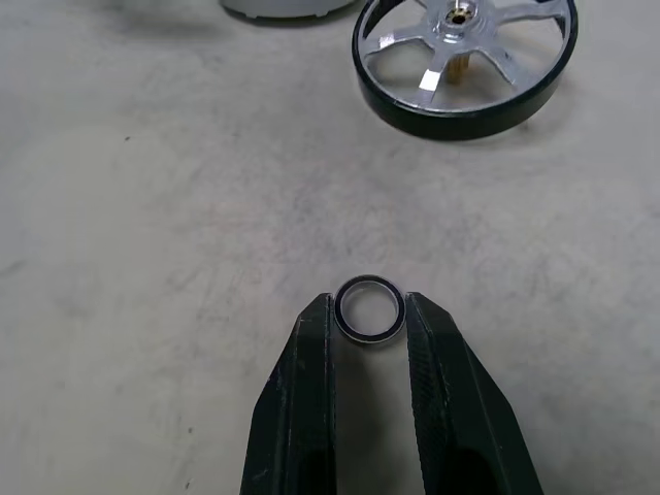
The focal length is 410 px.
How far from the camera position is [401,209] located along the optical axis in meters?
0.132

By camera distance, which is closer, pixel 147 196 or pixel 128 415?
pixel 128 415

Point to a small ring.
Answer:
(368, 306)

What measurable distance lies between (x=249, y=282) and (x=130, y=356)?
0.122ft

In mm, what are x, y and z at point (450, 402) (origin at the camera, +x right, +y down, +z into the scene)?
(20, 25, 66)

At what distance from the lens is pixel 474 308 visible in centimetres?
11.2

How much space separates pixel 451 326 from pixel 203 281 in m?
0.073

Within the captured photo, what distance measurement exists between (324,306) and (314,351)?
1.8 cm

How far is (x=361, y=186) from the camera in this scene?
138 millimetres

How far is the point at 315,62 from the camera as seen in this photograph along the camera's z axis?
178mm

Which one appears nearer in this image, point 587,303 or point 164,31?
point 587,303

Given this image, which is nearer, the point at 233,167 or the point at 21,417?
the point at 21,417

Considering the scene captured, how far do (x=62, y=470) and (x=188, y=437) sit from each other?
0.030 metres

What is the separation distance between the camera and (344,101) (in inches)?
6.39

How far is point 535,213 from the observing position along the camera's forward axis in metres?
0.129

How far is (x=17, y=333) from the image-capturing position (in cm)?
11.4

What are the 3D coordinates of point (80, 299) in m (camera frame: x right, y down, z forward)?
(-0.072, 0.016, 0.119)

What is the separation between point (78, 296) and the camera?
11.9 cm
